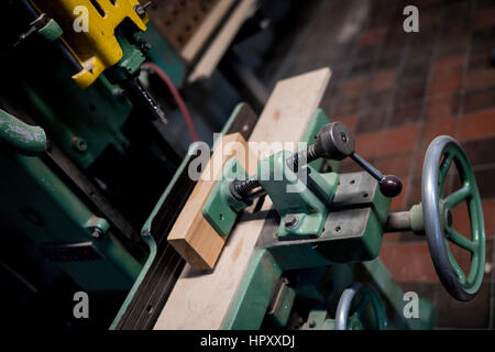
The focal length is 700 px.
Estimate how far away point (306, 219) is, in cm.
126.0
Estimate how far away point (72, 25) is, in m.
1.248
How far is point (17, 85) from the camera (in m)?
1.383
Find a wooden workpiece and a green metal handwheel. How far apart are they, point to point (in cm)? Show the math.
Wooden workpiece: at (240, 244), depth ≈ 132.6 cm
Green metal handwheel: at (443, 217), depth ≈ 121.0 cm
Offset in the image plane ≈ 35.9 cm
Depth offset = 132.6 − 121.0 = 11.6 cm
Total distance = √(offset in the image plane² + depth offset²) = √(35.9² + 11.6²) = 37.7 cm
